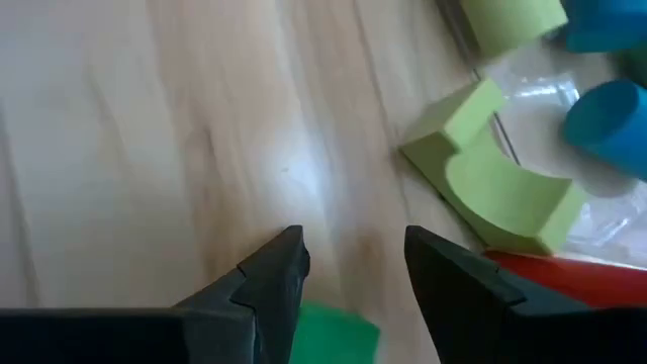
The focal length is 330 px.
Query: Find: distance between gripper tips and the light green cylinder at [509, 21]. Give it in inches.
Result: 3.8
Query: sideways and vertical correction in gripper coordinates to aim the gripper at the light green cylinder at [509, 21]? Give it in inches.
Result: right: 2.2 / up: 2.7
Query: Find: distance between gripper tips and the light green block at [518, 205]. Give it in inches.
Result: 2.2
